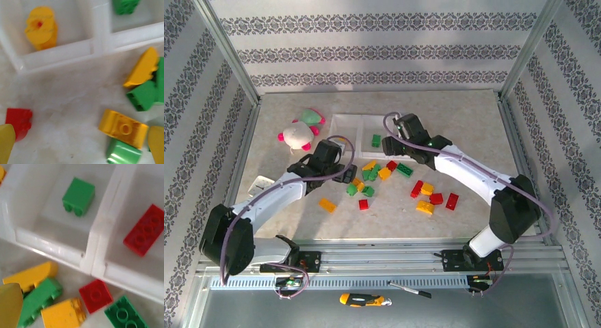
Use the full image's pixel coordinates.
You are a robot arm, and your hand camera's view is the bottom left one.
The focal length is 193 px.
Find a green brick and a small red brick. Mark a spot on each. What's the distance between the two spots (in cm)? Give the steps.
Green brick: pixel (127, 320), depth ≈ 21.9 cm
Small red brick: pixel (95, 295), depth ≈ 23.0 cm
Offset across the image ≈ 4.4 cm
Depth offset = 23.0 − 21.9 = 1.1 cm
Distance = √(offset across the image² + depth offset²) = √(4.4² + 1.1²) = 4.5 cm
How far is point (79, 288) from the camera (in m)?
0.254
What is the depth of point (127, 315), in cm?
21.8
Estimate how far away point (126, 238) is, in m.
0.243
